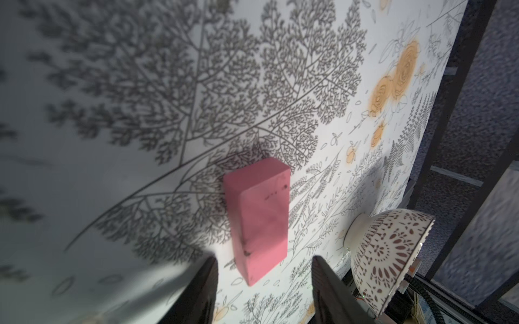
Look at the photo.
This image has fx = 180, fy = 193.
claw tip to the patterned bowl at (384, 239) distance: 14.1 centimetres
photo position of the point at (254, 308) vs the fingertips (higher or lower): lower
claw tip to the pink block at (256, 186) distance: 4.6 centimetres
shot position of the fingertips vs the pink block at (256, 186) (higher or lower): lower
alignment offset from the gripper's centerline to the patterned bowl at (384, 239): right by 11.6 centimetres / down by 5.2 centimetres
